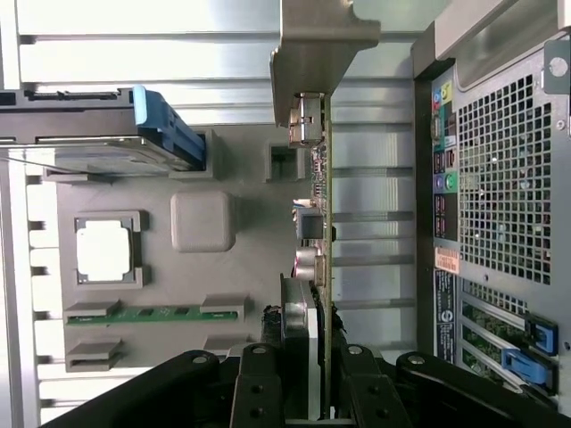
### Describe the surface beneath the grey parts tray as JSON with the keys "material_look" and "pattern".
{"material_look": "shiny, silvery metal", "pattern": "parallel slats or grooves"}

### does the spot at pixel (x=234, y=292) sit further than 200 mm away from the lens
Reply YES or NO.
YES

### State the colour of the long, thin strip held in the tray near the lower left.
Green

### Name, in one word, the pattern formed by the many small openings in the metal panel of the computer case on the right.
Grid

